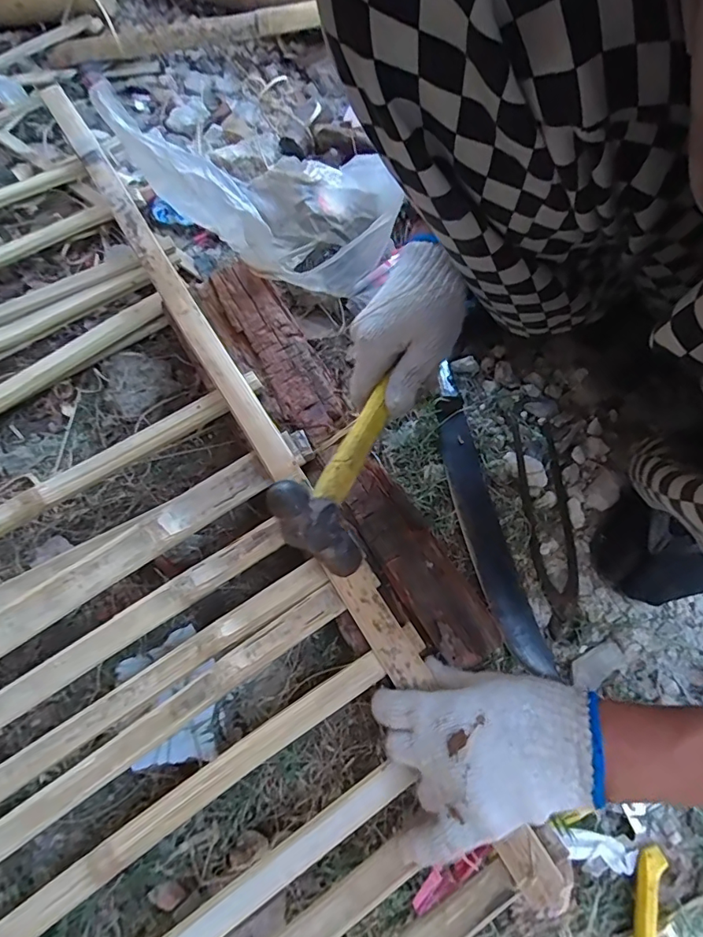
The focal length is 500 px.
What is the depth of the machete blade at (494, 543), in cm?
48.8
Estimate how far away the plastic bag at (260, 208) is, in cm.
53.7
